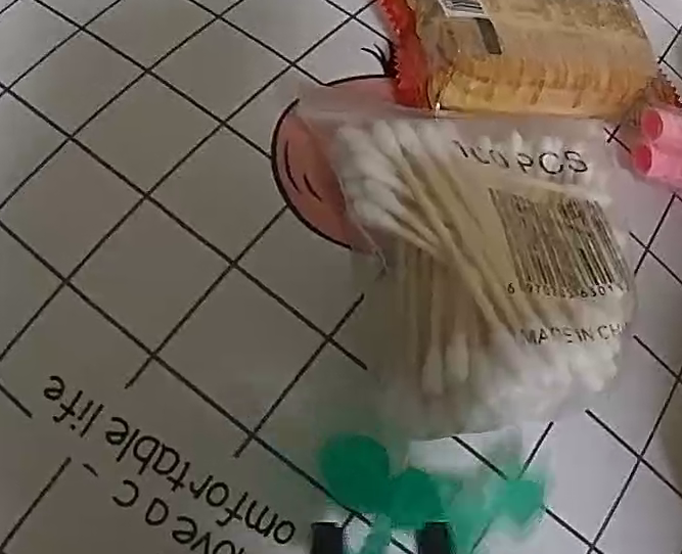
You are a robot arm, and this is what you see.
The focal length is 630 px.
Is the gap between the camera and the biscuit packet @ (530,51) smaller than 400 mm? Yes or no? Yes
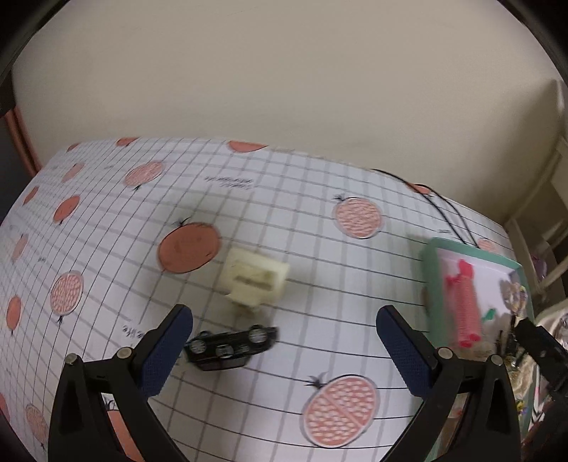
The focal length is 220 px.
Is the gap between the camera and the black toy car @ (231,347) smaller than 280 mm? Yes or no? Yes
